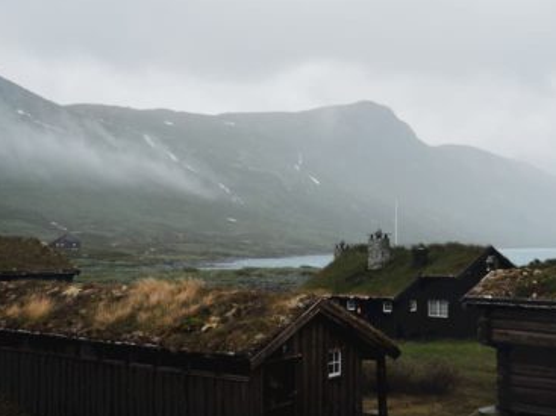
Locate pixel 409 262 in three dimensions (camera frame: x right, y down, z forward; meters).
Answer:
(9.48, 3.93, 53.30)

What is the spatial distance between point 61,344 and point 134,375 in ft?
11.9

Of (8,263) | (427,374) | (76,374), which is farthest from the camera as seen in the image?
(8,263)

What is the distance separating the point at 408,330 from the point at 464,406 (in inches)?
846

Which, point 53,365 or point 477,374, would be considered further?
point 477,374

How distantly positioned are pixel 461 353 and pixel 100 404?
25.1 m

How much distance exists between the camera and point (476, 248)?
169 feet

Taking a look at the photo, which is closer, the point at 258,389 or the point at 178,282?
the point at 258,389

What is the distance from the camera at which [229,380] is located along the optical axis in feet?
69.8

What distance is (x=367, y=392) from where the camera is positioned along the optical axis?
32076 mm

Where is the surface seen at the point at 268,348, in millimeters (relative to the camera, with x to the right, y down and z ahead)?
(-218, 3861, 20774)

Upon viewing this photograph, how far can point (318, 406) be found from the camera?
23.2m

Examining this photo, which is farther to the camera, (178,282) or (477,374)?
(477,374)

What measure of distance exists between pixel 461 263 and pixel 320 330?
29.5m

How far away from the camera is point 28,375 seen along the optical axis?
2711 cm

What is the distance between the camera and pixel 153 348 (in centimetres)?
2262

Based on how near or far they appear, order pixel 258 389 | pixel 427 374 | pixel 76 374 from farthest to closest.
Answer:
pixel 427 374
pixel 76 374
pixel 258 389

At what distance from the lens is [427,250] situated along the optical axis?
53826 mm

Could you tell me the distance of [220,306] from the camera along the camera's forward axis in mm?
23762

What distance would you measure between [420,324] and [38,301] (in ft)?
96.0

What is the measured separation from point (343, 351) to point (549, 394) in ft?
23.3

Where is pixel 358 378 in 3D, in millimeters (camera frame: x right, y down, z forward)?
(2667, 5626, 24714)

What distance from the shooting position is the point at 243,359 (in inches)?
812
